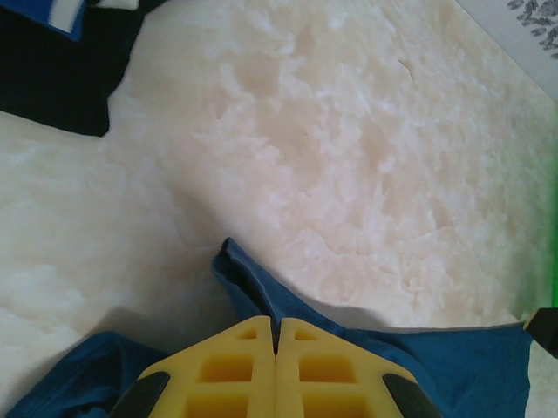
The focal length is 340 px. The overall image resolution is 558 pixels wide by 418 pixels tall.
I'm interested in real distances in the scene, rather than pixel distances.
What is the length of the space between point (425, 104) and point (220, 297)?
291mm

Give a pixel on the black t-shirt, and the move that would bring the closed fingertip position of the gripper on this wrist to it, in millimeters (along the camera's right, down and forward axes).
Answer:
[52,78], offset (-107, -98, 69)

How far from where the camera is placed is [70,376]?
18.8 cm

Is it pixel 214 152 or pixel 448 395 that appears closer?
pixel 214 152

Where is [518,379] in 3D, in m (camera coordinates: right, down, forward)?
(0.337, 0.230, 0.466)

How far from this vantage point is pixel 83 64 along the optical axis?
16.7 cm

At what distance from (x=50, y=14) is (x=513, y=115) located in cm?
53.6

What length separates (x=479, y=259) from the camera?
0.42 meters

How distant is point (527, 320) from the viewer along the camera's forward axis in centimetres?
44.8

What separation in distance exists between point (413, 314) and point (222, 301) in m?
0.22

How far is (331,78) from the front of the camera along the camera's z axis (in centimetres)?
29.6

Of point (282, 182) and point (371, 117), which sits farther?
point (371, 117)

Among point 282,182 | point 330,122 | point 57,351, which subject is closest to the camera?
point 57,351

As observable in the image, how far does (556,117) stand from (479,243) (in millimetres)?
291

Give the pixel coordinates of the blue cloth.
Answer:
(257, 288)

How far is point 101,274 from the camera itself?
205 millimetres

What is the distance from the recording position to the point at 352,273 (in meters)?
0.31

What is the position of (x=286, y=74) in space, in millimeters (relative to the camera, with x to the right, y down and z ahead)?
(10, -109, 271)

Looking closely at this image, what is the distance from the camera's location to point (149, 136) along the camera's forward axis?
0.22 metres
